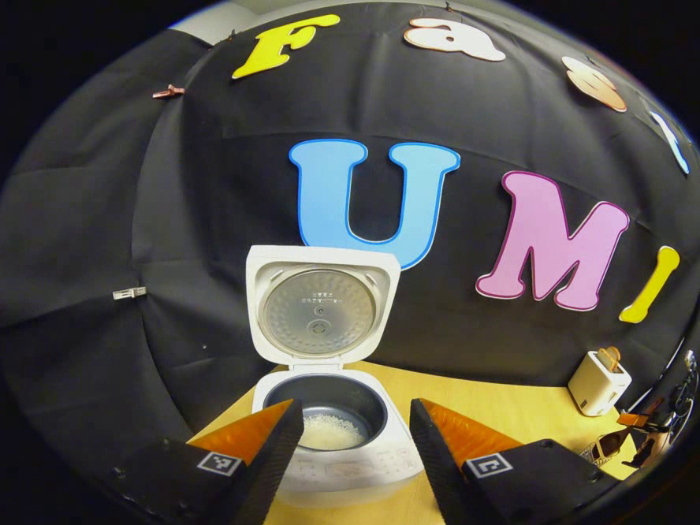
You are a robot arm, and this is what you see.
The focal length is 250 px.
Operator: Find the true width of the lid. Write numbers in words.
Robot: Two hundred twenty-one millimetres
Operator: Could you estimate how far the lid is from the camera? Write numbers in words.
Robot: Three hundred sixty-nine millimetres
